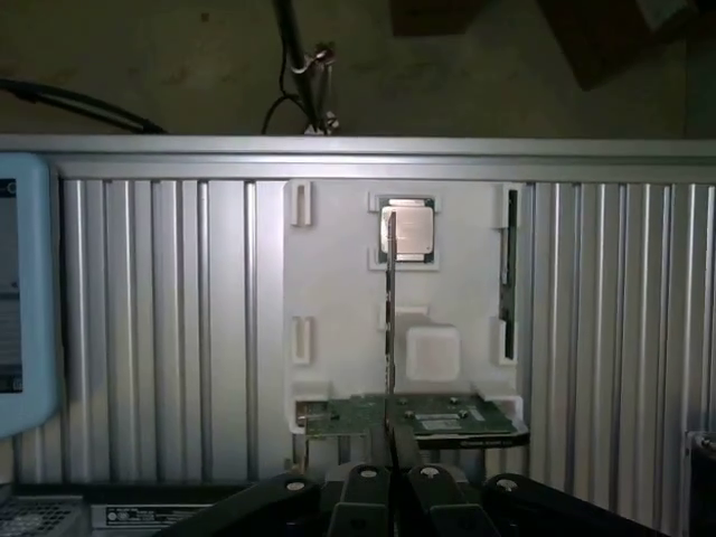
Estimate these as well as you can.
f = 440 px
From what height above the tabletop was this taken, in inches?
Approx. 14.5 in.
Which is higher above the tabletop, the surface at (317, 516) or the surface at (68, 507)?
The surface at (317, 516).
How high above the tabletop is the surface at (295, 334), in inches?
Approx. 1.0 in.
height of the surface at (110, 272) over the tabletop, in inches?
Approx. 0.0 in.
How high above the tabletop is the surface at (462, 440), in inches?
Approx. 3.0 in.
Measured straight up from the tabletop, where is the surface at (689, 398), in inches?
Approx. 0.0 in.
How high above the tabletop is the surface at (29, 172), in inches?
Approx. 1.5 in.
